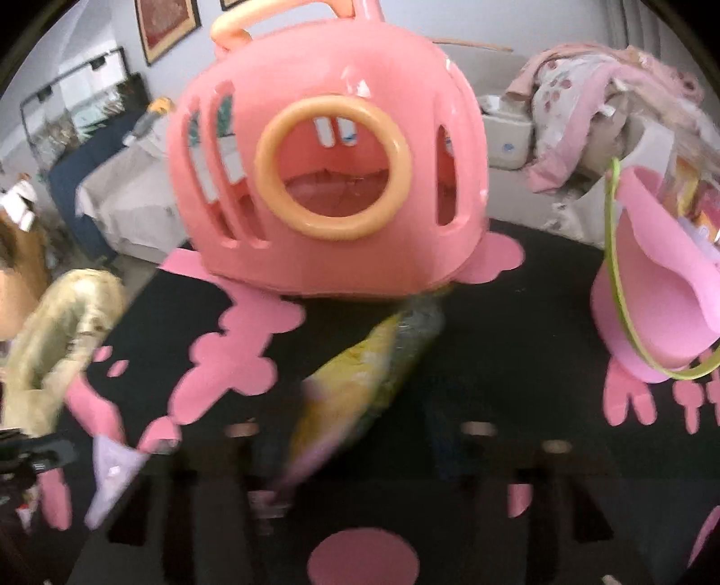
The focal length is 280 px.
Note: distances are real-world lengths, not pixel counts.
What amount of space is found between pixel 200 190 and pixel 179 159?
0.071 ft

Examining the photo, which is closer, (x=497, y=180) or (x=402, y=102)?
(x=402, y=102)

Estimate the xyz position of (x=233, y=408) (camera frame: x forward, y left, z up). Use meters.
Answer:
(0.130, 0.067, -0.055)

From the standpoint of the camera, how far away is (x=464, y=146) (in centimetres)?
9.9

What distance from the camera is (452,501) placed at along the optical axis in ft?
0.291

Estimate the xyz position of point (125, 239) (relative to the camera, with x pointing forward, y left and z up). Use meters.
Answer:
(1.021, 1.202, 0.341)

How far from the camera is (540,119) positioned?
323mm

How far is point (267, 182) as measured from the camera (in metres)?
0.096

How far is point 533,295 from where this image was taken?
0.146 m

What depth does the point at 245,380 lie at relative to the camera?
140 millimetres

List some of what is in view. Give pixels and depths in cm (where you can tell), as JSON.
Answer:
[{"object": "pale clear packet", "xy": [113, 468]}, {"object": "mat", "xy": [517, 324], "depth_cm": 13.6}, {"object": "bag", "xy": [59, 324]}, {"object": "bucket", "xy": [653, 306]}]

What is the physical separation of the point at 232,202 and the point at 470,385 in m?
0.145

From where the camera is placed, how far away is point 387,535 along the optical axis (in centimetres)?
8.3

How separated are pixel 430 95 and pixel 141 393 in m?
0.235

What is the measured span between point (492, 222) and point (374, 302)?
0.398 feet

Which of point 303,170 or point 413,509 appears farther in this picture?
point 303,170

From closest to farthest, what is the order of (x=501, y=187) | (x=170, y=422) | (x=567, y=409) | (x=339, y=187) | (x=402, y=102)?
(x=402, y=102) < (x=567, y=409) < (x=170, y=422) < (x=339, y=187) < (x=501, y=187)

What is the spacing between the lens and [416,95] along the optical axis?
0.254ft
